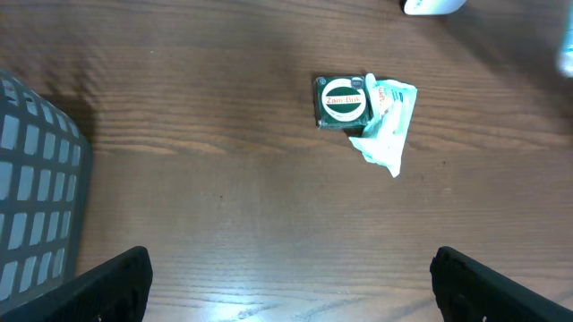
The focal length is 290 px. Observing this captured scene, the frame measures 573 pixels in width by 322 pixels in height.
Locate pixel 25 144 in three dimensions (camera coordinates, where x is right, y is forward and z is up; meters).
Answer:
(-0.204, 0.222, 0.013)

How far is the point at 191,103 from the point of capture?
14.52 inches

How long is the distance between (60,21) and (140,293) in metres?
0.436

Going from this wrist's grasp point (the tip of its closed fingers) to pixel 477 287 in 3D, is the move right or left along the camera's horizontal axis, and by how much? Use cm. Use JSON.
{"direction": "right", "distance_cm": 4.9}

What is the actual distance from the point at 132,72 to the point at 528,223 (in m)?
0.558

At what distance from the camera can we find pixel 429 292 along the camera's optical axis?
1.180 ft

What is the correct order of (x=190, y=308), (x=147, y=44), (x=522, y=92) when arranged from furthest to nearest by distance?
(x=522, y=92), (x=147, y=44), (x=190, y=308)

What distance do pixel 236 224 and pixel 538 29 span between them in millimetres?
530

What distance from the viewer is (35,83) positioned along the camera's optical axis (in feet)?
1.163

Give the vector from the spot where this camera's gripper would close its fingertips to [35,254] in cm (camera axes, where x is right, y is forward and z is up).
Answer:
(-21.5, 15.0, -4.5)

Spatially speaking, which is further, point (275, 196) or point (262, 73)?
point (262, 73)

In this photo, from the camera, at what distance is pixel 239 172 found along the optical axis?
36.1 cm

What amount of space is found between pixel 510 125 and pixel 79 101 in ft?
1.890

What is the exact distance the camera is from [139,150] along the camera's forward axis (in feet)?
1.160

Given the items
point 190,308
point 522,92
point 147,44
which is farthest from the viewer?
point 522,92

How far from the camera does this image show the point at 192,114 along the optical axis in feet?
1.204

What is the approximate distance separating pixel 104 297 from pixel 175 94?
1.097ft

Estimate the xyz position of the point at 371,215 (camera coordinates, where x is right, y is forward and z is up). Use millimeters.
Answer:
(104, 368, -68)

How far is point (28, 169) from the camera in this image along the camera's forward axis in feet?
0.745

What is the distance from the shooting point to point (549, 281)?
0.376 metres

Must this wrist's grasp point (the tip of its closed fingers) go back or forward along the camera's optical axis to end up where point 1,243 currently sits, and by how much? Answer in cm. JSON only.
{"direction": "forward", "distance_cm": 10.9}

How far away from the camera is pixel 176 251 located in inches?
13.37

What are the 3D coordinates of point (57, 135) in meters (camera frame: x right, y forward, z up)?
(-0.214, 0.267, 0.024)

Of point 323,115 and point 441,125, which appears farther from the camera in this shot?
point 441,125

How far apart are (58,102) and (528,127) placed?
0.627m

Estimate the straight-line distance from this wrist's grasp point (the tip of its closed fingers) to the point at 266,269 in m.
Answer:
0.269
